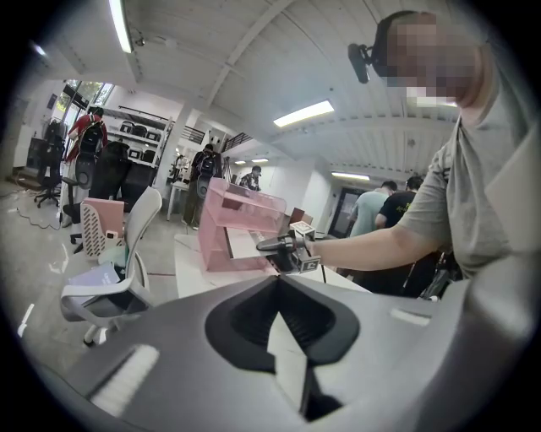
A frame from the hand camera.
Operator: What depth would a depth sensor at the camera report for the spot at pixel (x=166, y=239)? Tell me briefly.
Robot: Maybe 1.56 m.
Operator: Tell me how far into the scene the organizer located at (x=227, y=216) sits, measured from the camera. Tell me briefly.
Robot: Somewhere near 0.35 m.
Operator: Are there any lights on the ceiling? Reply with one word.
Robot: Yes
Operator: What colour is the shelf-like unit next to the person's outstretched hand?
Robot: Pink
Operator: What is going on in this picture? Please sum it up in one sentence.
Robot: A fisheye view of a bright indoor workspace shows a person wearing a head-mounted device reaching toward a pink shelf-like unit on a white table, with other people and chairs in the background.
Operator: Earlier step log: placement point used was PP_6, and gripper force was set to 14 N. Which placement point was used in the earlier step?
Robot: PP_6
